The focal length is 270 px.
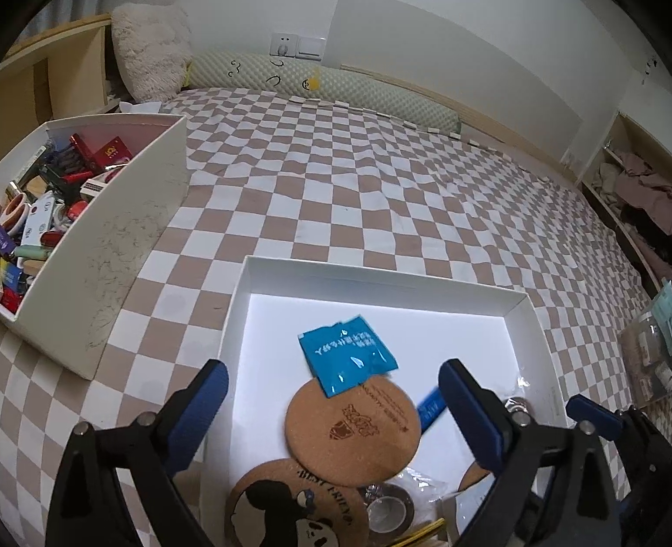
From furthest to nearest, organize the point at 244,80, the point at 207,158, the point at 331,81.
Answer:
the point at 331,81 → the point at 244,80 → the point at 207,158

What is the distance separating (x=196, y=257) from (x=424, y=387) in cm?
25.9

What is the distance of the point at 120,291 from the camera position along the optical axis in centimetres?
19.2

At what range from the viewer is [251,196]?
12.60 inches

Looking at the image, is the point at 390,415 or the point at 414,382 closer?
the point at 390,415

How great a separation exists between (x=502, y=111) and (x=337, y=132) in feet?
2.562

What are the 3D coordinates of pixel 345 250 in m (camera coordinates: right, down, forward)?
(0.010, -0.026, 0.300)

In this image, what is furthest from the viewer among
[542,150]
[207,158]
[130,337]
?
[542,150]

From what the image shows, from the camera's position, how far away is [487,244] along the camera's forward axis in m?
0.378

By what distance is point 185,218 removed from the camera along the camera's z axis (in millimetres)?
281

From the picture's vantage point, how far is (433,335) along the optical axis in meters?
0.255

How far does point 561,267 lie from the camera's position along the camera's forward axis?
1.385 ft

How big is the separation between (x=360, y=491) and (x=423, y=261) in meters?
0.260

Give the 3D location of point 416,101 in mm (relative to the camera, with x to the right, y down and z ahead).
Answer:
(255, -544, 693)

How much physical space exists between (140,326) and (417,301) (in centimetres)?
27.0

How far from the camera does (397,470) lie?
13.9 cm

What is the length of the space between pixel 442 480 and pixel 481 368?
12.7 cm

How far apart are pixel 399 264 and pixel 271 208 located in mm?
168

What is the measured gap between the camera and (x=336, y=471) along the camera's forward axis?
0.132 metres

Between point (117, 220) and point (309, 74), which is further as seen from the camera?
point (309, 74)

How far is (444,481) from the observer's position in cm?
15.9

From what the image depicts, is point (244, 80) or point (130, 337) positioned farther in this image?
point (244, 80)

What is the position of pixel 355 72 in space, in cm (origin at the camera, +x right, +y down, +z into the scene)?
(6.8, -67.0, 70.4)
